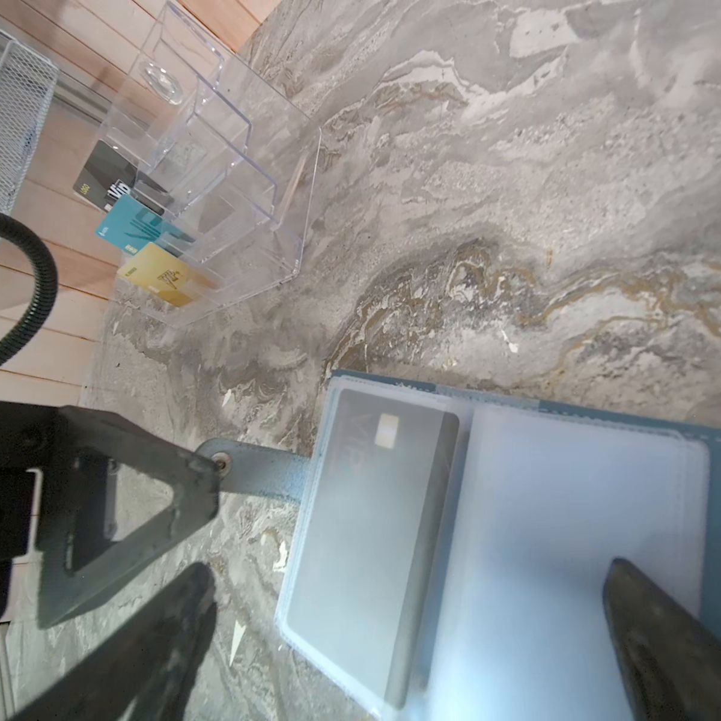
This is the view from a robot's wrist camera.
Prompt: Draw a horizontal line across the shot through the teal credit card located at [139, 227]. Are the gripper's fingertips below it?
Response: Yep

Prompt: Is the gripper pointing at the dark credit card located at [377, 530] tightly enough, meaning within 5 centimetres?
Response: Yep

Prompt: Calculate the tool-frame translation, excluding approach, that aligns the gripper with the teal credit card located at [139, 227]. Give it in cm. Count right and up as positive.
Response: -20.3, 2.8

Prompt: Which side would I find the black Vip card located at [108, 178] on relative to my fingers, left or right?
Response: left

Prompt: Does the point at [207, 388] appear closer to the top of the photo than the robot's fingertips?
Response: Yep

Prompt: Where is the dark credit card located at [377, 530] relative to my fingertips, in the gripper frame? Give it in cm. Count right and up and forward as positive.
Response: -0.9, -2.6, 3.6

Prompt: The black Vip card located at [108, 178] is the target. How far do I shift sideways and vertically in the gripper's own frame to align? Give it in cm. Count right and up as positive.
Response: -21.9, 6.1

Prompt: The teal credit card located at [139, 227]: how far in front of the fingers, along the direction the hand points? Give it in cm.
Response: 26.2

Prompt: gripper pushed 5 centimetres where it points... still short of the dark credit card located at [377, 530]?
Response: Nope

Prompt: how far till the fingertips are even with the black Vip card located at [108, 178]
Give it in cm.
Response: 26.6

